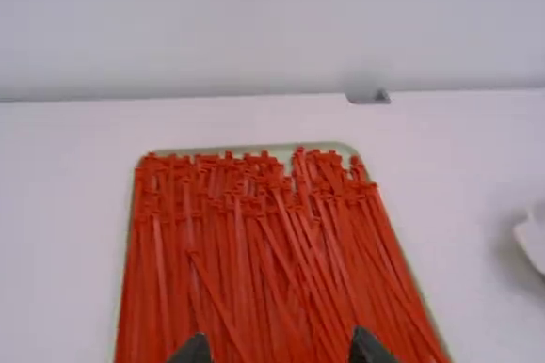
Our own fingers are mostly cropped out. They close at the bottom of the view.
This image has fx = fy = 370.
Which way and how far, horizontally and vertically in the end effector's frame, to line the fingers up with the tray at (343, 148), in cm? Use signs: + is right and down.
[8.0, 5.2]
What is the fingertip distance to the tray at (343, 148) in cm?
38.8
